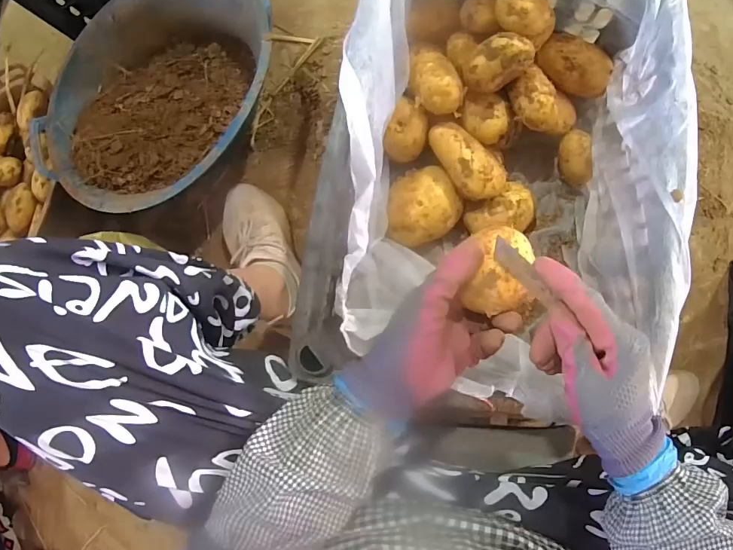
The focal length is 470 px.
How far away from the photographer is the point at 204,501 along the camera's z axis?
307 millimetres

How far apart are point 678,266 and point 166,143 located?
27.14 inches

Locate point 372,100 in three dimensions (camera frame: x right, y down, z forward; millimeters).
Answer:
(2, -162, 410)

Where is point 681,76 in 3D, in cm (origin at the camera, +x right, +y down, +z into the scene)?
(30.7, -21.1, 35.9)

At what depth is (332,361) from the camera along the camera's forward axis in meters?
0.40

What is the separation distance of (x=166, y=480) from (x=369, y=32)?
0.42 meters

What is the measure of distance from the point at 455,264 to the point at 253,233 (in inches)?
15.00

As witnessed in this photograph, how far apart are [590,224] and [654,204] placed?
14.9cm

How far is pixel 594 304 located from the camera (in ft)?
0.90

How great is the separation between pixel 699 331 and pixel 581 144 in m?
0.37

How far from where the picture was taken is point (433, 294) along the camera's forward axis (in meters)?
0.31

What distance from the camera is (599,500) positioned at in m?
0.32

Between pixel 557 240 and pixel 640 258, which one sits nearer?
pixel 640 258

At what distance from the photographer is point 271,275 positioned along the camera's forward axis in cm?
56.7

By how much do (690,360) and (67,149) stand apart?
3.476 ft

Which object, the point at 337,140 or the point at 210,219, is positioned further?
the point at 210,219

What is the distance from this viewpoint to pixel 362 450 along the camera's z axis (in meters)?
0.31

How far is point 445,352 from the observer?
0.34 metres

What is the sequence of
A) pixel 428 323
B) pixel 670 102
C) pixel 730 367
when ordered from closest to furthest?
pixel 428 323, pixel 670 102, pixel 730 367

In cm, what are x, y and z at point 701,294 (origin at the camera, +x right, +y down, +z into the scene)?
(54.2, 2.2, 61.3)

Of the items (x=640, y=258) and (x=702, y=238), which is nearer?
(x=640, y=258)

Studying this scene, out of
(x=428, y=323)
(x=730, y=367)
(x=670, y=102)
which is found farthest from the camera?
(x=730, y=367)

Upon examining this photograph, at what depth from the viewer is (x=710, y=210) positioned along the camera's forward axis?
0.61 m
